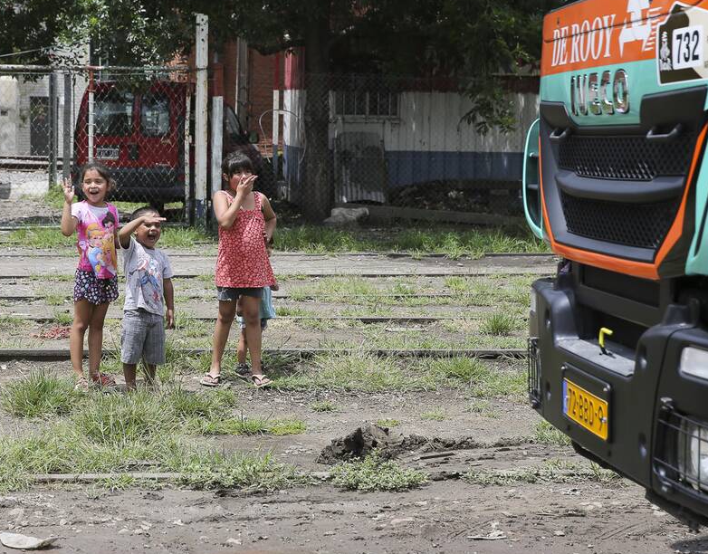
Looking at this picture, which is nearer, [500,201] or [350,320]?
[350,320]

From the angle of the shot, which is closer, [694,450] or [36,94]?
[694,450]

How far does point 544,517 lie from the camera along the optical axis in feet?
17.6

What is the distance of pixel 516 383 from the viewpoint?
8016mm

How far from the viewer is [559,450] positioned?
6.50 metres

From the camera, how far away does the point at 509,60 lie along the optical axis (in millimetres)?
16931

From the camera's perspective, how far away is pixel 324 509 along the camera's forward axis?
5.47 metres

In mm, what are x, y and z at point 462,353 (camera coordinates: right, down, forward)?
(850, 601, 8895)

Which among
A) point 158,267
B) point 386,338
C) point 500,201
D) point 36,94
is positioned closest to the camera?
point 158,267

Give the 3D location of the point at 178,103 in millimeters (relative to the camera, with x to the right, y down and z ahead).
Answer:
(-2815, -2786, 18128)

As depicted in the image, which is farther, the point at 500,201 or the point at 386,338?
the point at 500,201

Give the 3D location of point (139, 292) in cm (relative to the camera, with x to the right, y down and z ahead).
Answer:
(-141, 10, 743)

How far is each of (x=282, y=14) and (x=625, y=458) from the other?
1467cm

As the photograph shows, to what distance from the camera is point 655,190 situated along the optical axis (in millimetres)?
3826

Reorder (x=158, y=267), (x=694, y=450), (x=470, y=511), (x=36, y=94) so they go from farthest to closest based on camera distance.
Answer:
(x=36, y=94), (x=158, y=267), (x=470, y=511), (x=694, y=450)

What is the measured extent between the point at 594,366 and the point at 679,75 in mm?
1152

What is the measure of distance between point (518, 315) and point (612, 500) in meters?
4.95

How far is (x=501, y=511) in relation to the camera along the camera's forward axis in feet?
17.8

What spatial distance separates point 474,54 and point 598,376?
1326cm

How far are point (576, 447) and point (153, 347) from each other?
3.62 m

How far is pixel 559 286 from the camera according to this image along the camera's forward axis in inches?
190

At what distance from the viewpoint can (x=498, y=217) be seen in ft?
61.7

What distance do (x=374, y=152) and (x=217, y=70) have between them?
4368 mm
